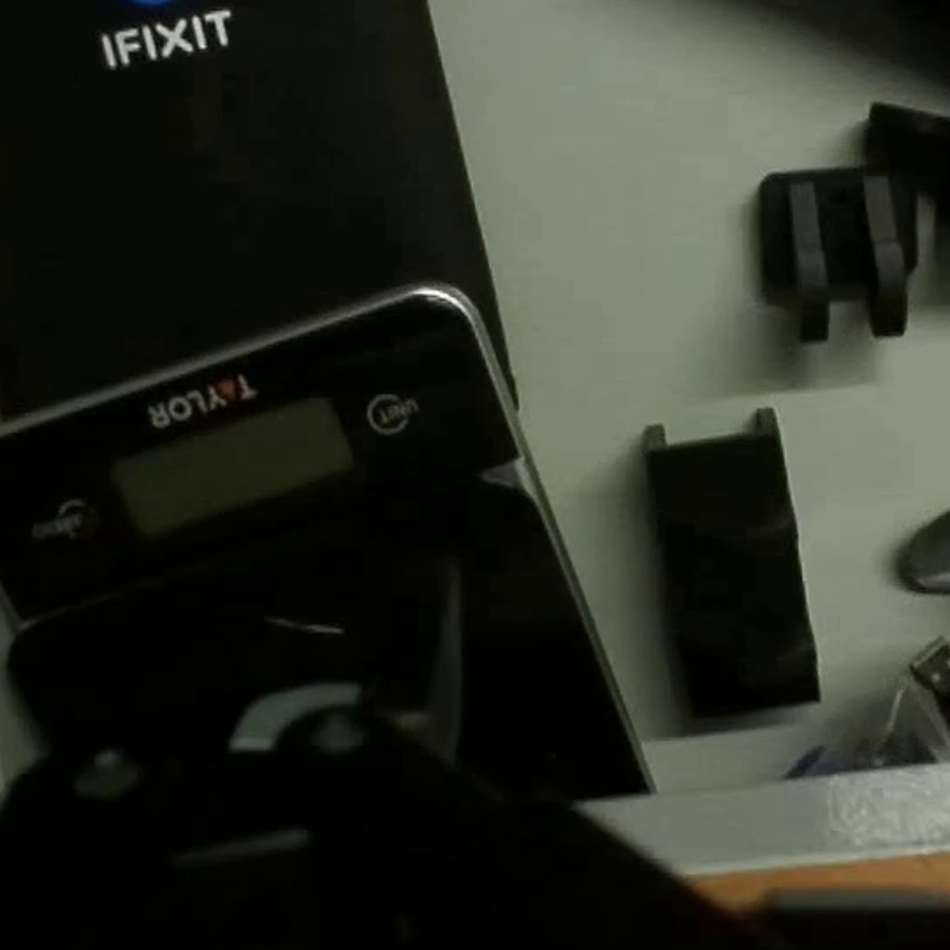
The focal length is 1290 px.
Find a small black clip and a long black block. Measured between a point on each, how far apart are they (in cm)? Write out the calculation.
Small black clip: pixel (838, 238), depth ≈ 33.4 cm
Long black block: pixel (732, 572), depth ≈ 35.2 cm
Offset across the image ≈ 9.2 cm
Depth offset = 35.2 - 33.4 = 1.8 cm
Distance = √(offset across the image² + depth offset²) = √(9.2² + 1.8²) = 9.4 cm
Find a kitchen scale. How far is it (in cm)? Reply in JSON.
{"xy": [224, 493], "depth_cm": 34.4}
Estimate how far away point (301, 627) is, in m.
0.352
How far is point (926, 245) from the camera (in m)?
0.346
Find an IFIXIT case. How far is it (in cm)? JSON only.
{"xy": [171, 139], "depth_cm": 32.8}
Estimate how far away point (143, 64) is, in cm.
32.4
